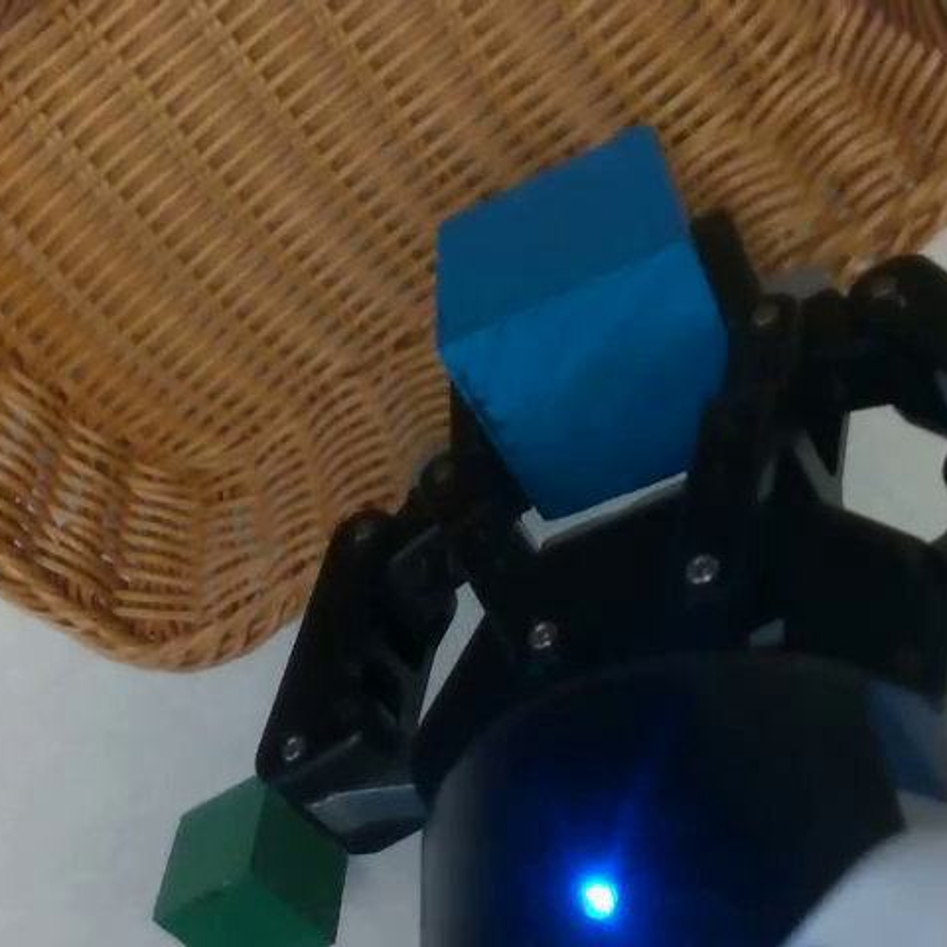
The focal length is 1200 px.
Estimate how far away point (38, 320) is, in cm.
34.7
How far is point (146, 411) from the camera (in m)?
0.363
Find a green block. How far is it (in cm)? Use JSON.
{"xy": [257, 876], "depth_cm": 43.0}
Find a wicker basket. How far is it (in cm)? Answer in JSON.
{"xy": [107, 265], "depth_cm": 33.7}
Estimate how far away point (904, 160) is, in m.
0.278
